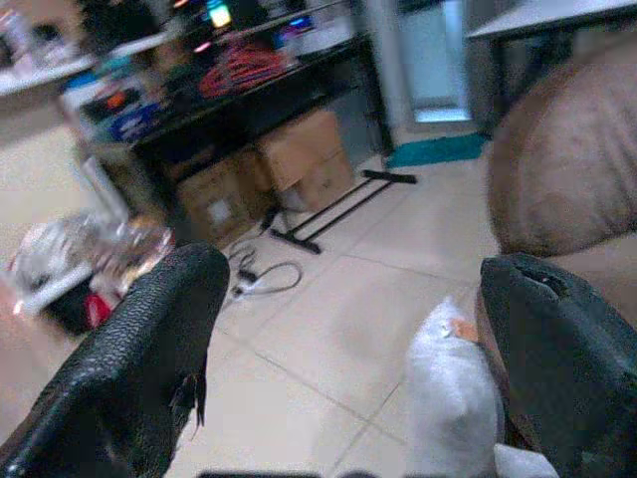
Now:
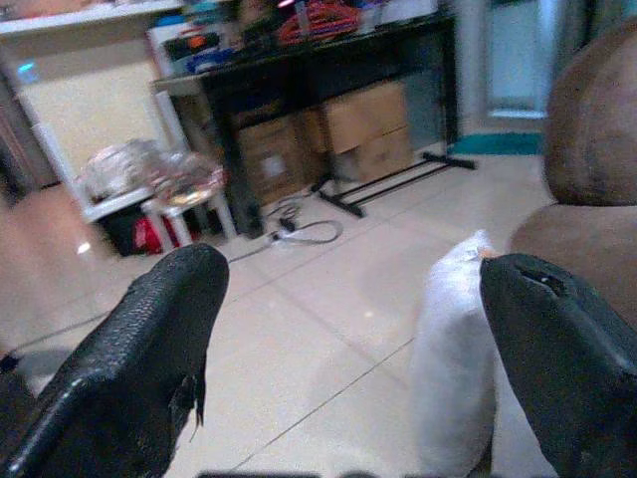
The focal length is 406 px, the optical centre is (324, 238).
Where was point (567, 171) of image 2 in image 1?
[516, 231]
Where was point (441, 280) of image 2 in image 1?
[426, 369]
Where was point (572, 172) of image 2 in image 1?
[520, 231]
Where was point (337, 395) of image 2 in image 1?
[339, 462]
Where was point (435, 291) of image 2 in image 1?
[423, 380]
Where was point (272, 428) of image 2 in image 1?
out of view
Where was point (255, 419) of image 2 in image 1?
out of view
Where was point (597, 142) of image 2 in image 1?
[538, 204]
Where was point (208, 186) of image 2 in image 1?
[159, 253]
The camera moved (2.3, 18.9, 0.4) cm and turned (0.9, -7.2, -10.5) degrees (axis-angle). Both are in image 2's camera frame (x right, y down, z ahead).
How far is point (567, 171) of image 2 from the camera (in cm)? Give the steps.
Match in image 1: (516, 231)
Lens distortion: small
Corrected for the turn = (516, 231) rotated by (-0.9, 7.2, 10.5) degrees = (580, 280)
Disparity in y = 280 - 171 = 109 px
Pixels from centre = 280 - 238 = 42 px
Depth = (focal length * move down - pixels from centre * move ahead) / disparity = (406 * 18.9 - 42 * 0.4) / 109 = (7673.4 - 16.8) / 109 = 7656.6 / 109 = 70.2 cm
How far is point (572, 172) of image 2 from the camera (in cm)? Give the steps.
Match in image 1: (520, 231)
Lens distortion: small
Corrected for the turn = (520, 231) rotated by (-0.9, 7.2, 10.5) degrees = (584, 280)
Disparity in y = 280 - 172 = 108 px
Pixels from centre = 280 - 238 = 42 px
Depth = (focal length * move down - pixels from centre * move ahead) / disparity = (406 * 18.9 - 42 * 0.4) / 108 = (7673.4 - 16.8) / 108 = 7656.6 / 108 = 70.9 cm
